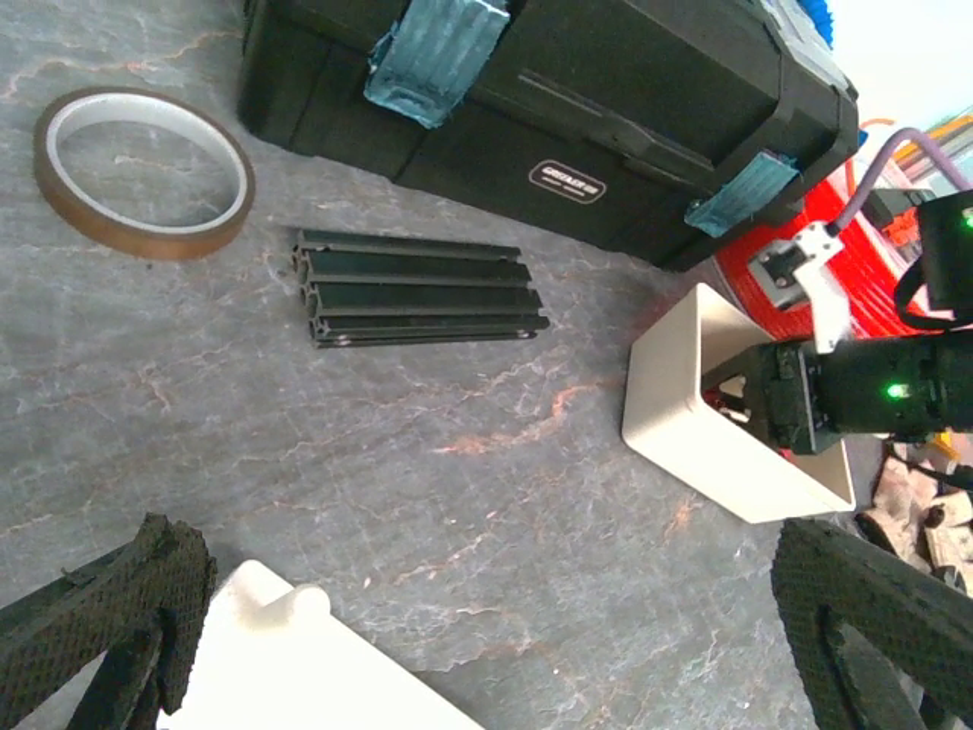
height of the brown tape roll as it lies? 1.6 cm.
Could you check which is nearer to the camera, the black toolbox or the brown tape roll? The brown tape roll.
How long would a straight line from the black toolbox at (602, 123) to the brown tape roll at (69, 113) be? 27.0 cm.
